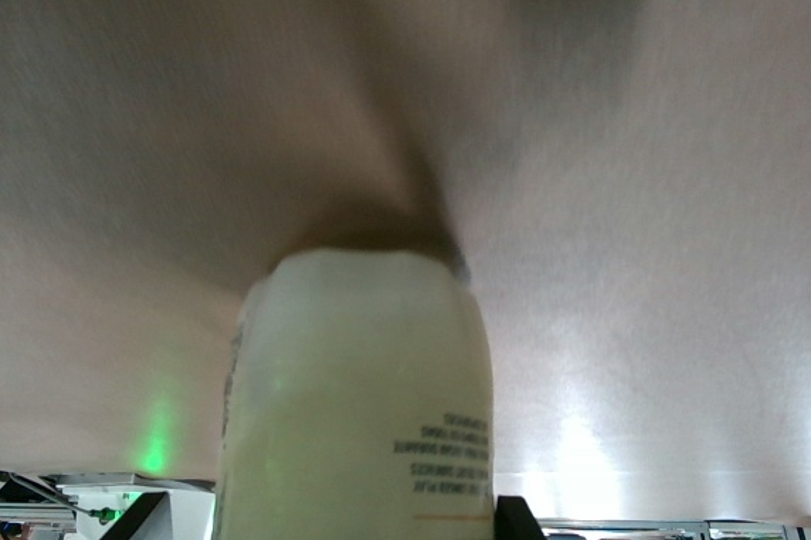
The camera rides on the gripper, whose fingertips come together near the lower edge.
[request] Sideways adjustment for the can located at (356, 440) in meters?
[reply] 0.008 right
